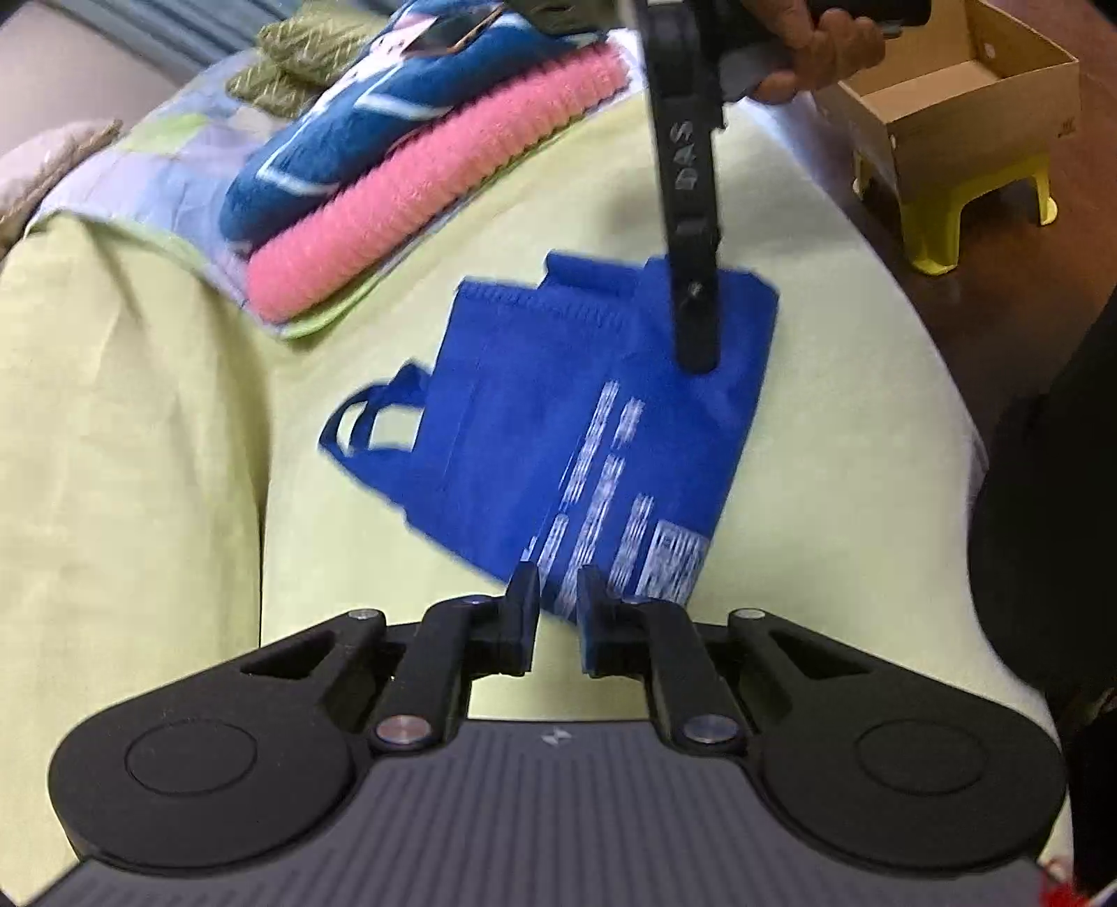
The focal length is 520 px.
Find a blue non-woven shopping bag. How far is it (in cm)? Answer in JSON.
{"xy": [564, 448], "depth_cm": 23.6}
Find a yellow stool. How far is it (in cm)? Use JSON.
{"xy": [933, 218], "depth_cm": 46.9}
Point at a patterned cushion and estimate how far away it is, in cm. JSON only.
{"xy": [323, 39], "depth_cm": 57.7}
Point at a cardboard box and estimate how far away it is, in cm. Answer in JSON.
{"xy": [944, 124], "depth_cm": 33.5}
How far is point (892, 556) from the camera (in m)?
0.172
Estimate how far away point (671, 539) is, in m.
0.211
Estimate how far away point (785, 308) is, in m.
0.239
